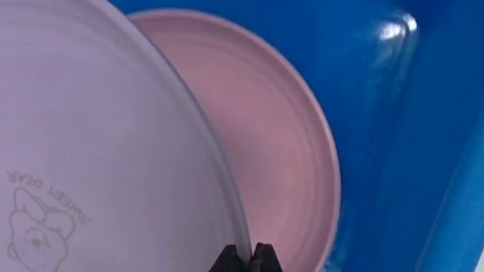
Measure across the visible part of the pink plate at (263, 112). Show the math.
True size ≈ 15.1 cm
Edges: (197, 11), (329, 252)
Size in pixels = √((329 − 197)² + (252 − 11)²) = 275 px
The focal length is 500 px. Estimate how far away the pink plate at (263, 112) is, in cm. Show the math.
Distance = focal length × true size ÷ size in pixels = 500 × 15.1 ÷ 275 = 27.5 cm
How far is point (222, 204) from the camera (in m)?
0.150
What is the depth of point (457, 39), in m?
0.215
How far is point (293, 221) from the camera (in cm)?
28.9
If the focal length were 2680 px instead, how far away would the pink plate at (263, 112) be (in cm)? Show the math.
Distance = focal length × true size ÷ size in pixels = 2680 × 15.1 ÷ 275 = 147.2 cm
